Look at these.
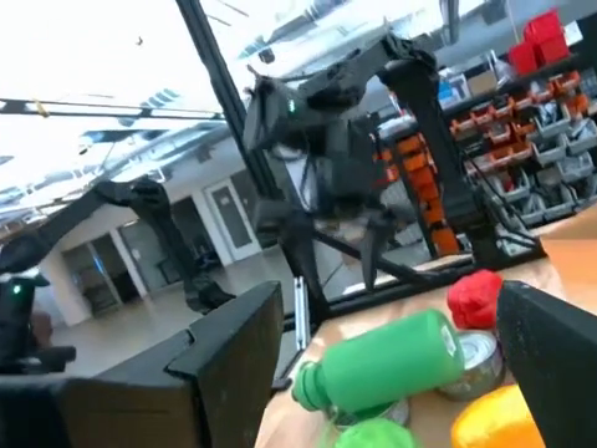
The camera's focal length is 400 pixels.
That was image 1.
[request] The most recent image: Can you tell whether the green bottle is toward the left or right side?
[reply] right
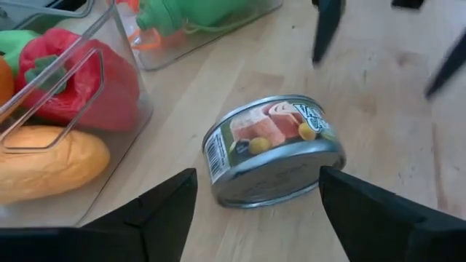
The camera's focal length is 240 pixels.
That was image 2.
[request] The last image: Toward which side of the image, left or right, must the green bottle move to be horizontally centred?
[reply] right
